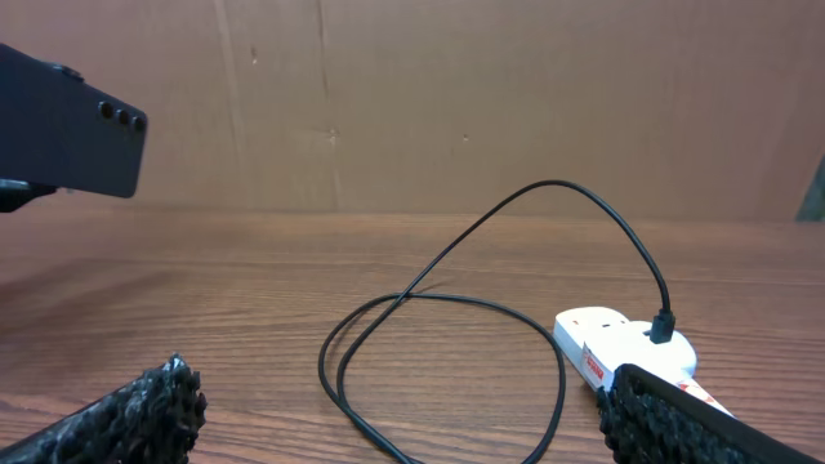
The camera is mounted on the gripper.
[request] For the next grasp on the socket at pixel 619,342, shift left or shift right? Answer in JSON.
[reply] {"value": "right"}
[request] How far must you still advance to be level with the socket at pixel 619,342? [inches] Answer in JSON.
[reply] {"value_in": 6.4}
